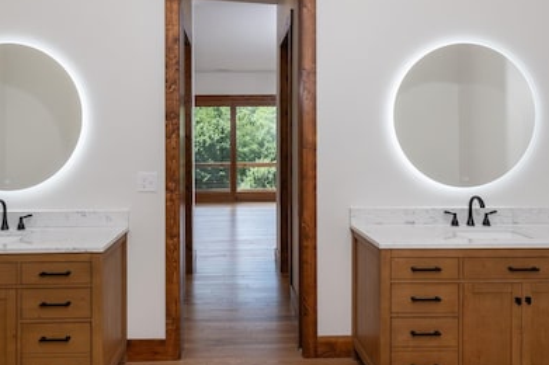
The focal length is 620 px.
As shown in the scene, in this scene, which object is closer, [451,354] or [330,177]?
[451,354]

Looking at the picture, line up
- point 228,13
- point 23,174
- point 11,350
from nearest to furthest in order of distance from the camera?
1. point 11,350
2. point 23,174
3. point 228,13

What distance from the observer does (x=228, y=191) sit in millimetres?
12873

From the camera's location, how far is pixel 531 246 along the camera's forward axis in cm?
283

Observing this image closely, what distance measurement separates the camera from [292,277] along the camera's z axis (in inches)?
197

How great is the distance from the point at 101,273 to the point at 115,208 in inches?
28.7

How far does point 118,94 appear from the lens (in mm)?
3368

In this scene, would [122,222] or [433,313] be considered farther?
[122,222]

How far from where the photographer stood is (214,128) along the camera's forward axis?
12.6 meters

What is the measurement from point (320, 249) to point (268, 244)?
13.1ft

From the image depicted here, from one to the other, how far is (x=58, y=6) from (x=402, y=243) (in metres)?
2.22

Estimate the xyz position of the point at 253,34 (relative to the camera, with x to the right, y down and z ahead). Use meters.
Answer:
(-0.31, -2.15, 9.03)

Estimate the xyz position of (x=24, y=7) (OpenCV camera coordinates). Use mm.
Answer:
(-1363, -952, 3318)

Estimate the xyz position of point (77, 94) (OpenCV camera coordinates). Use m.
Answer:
(-1.08, -0.48, 3.34)

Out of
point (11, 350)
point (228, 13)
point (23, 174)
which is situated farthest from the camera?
point (228, 13)

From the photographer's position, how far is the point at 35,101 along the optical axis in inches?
132

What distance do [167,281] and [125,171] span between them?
0.65 m

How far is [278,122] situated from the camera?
6104 mm

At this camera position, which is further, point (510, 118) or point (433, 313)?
point (510, 118)

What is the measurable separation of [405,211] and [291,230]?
1.55 m

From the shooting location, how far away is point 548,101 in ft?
11.7

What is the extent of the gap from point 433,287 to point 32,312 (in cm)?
179

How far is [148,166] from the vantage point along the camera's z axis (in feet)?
11.1
